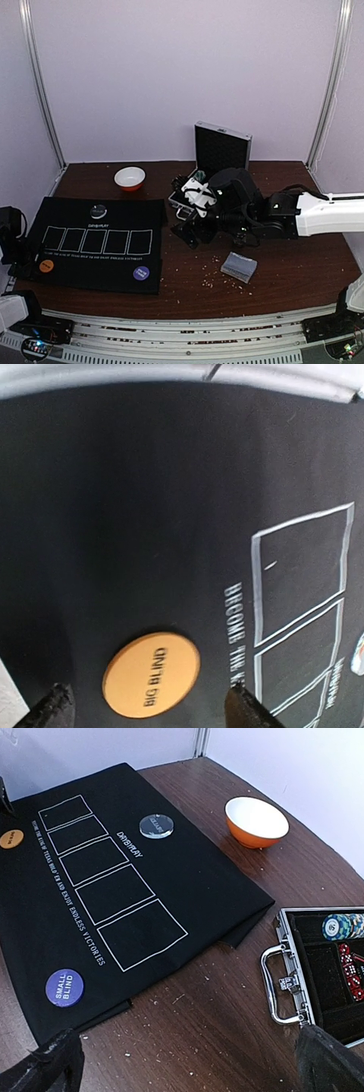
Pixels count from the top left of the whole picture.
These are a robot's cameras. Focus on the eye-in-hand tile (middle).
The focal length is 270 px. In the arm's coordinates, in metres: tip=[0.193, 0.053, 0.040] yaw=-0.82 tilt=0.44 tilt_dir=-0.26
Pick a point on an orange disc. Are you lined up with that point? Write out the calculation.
Orange disc: pixel (151, 673)
Going straight down, the gripper lands at: (131, 669)
Error right in the picture ≈ 0.009 m
Error up in the picture ≈ -0.005 m
Picture right, in the arm's axes = (cos(yaw), sin(yaw)) = (cos(-0.82), sin(-0.82)) = (0.682, -0.731)
Picture up, in the arm's axes = (-sin(yaw), cos(yaw)) = (0.731, 0.682)
Move = error right × picture right + error up × picture up = 0.009 × (0.682, -0.731) + (-0.005) × (0.731, 0.682) = (0.002, -0.010) m
New position = tip + move = (0.193, 0.053) + (0.002, -0.010) = (0.195, 0.043) m
Length of the move = √(0.002² + (-0.010)²) = 0.010 m
Lined up (within 0.02 m)? 0.010 < 0.02, so yes
